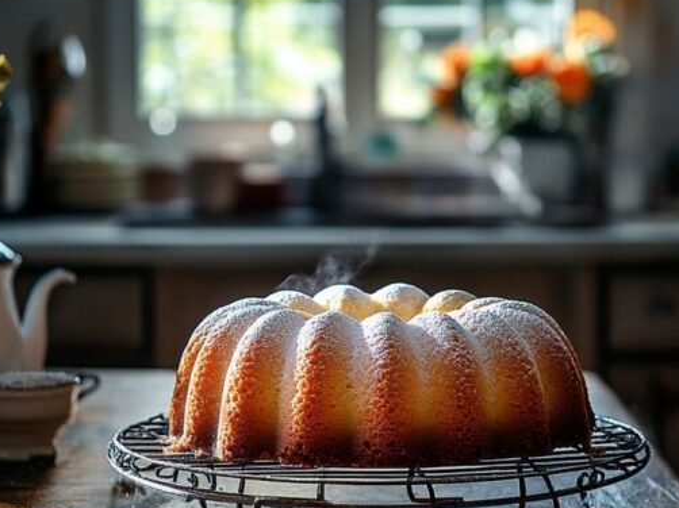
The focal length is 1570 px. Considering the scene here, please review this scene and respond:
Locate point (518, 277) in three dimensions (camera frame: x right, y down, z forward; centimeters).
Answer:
(33, 4, 290)

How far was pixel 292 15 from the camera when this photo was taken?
3542 millimetres

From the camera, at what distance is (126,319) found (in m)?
2.88

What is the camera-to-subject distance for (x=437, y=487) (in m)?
1.40

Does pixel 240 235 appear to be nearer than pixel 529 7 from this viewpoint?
Yes

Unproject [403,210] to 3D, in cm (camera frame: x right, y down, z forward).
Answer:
(14, -9, 339)

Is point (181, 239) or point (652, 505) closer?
point (652, 505)

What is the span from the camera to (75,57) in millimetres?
3395

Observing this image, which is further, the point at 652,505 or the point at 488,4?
the point at 488,4

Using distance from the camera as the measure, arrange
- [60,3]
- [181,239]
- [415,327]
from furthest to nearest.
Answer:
[60,3]
[181,239]
[415,327]

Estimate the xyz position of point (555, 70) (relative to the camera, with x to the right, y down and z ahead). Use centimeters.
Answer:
(44, -38, 324)

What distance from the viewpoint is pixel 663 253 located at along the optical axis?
2853mm

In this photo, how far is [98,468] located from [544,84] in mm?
2014

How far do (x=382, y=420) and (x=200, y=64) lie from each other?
2.43m

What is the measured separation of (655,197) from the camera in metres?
3.53

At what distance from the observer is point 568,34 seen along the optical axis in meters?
3.45

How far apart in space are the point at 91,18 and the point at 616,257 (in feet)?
4.51

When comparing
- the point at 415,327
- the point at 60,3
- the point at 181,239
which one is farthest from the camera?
the point at 60,3

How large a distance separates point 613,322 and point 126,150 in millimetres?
1247

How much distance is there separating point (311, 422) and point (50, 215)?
7.21ft

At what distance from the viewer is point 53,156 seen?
3.38 m

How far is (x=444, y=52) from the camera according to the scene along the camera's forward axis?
3545mm

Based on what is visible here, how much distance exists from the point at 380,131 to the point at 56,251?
0.99m
